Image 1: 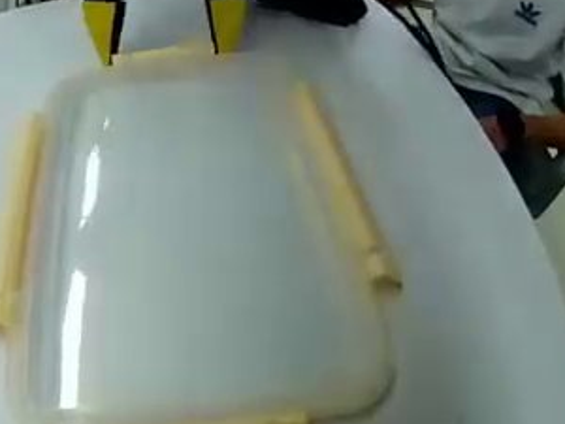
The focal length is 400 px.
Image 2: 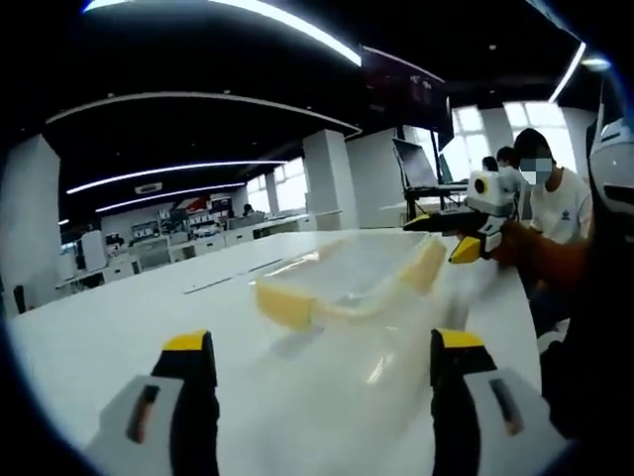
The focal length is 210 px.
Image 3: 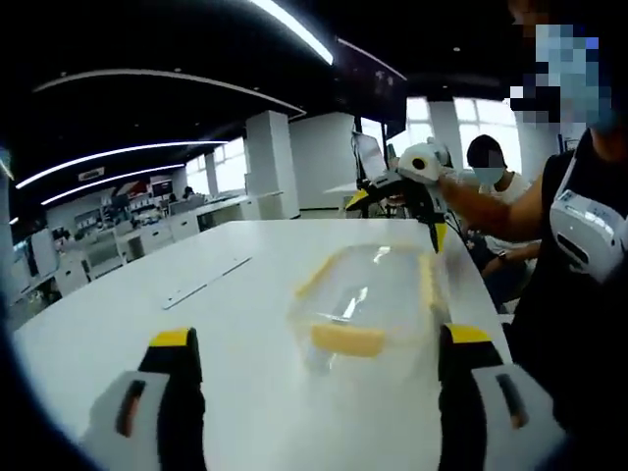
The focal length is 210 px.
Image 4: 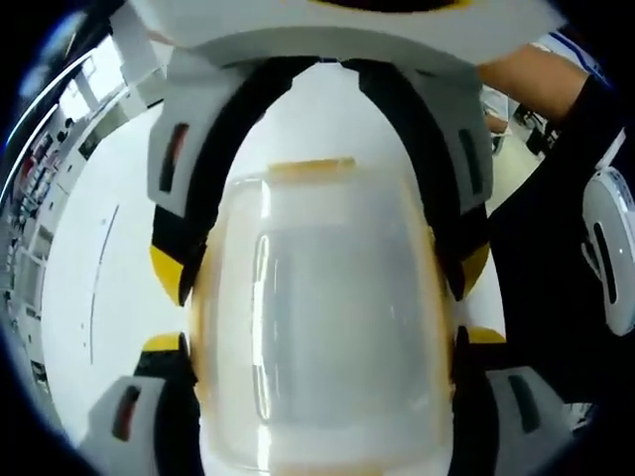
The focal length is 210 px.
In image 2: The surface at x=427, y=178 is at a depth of 92 cm.
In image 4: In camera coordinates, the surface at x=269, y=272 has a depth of 19 cm.
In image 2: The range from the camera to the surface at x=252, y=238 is 257 cm.
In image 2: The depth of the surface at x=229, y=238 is 236 cm.
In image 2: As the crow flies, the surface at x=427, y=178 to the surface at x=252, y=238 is 220 cm.
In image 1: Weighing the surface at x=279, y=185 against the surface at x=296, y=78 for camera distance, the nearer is the surface at x=279, y=185.
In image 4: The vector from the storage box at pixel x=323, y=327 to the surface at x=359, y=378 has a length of 6 cm.
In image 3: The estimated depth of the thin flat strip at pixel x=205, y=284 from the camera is 43 cm.
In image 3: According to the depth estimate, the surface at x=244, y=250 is 64 cm from the camera.
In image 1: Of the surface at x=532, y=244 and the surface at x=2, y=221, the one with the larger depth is the surface at x=532, y=244.
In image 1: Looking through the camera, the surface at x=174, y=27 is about 27 cm away.
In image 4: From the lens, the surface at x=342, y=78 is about 37 cm away.
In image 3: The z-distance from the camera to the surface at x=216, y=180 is 561 cm.
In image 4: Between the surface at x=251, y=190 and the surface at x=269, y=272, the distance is 11 cm.
